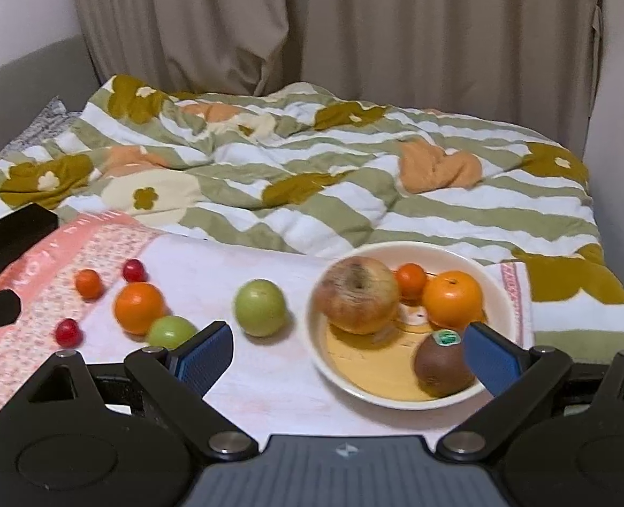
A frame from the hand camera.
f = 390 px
The depth of the spot at (543, 436) is 5 cm.
The range from the camera to the spot at (604, 382) is 7 cm.
The photo places the spot at (552, 14) at a depth of 98 cm.
The distance from the camera to the spot at (538, 490) is 4 cm.
The depth of the spot at (404, 6) is 117 cm.
